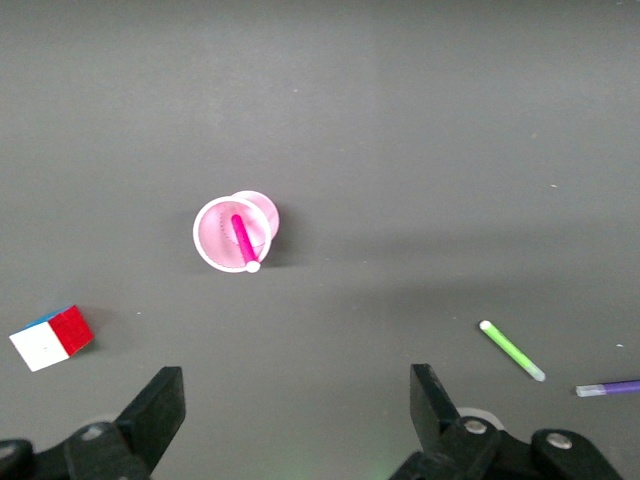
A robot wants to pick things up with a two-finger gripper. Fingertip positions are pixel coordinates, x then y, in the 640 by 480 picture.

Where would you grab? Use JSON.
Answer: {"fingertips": [[251, 282], [254, 225]]}

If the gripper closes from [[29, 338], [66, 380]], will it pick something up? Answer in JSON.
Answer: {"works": false, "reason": "finger_hits_object"}

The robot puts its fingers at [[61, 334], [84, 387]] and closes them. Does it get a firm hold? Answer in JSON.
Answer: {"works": false, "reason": "finger_hits_object"}

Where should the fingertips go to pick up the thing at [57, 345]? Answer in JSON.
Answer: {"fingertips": [[31, 314], [71, 361]]}

